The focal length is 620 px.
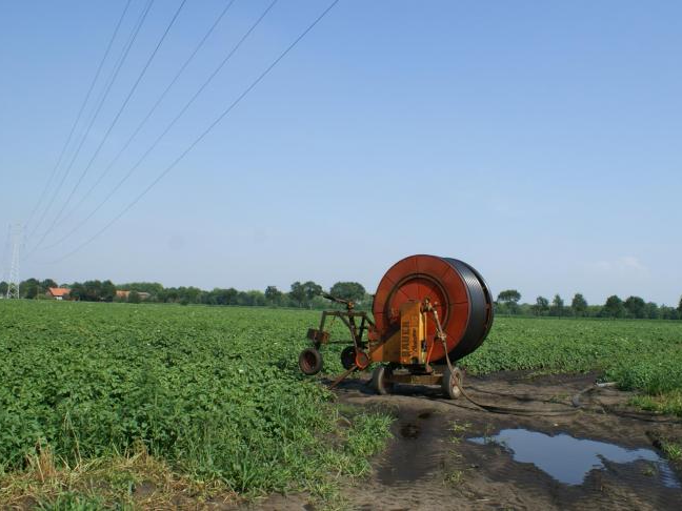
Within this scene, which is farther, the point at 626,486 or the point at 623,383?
the point at 623,383

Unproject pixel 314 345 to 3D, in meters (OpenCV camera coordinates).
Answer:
(-0.62, 2.14, 14.64)

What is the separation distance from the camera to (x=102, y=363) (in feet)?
30.3

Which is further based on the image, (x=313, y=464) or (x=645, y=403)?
(x=645, y=403)

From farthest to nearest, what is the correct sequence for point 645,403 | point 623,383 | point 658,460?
1. point 623,383
2. point 645,403
3. point 658,460

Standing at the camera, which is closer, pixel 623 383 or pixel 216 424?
pixel 216 424

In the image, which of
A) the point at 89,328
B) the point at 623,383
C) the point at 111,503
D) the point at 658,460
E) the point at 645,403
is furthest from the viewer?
the point at 89,328

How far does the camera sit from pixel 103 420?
6619 mm

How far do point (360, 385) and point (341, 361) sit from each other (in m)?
0.92

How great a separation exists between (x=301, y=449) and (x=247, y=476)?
4.55 ft

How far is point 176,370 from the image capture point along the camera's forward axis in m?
9.31

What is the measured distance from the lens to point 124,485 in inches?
224

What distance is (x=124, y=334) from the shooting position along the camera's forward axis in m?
22.5

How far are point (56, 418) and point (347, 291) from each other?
38.5ft

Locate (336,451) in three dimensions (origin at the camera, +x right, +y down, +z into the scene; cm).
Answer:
(-5, 252, 792)

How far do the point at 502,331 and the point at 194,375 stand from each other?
90.1 ft

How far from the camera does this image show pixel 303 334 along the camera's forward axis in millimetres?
27185

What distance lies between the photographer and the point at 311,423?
353 inches

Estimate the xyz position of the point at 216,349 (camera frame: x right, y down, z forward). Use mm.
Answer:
(-3525, 2686, 17777)

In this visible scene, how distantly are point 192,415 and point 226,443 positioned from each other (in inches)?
20.9

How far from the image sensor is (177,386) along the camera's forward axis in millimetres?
8021

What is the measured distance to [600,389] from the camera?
48.1 ft

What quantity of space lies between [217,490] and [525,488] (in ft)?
11.2
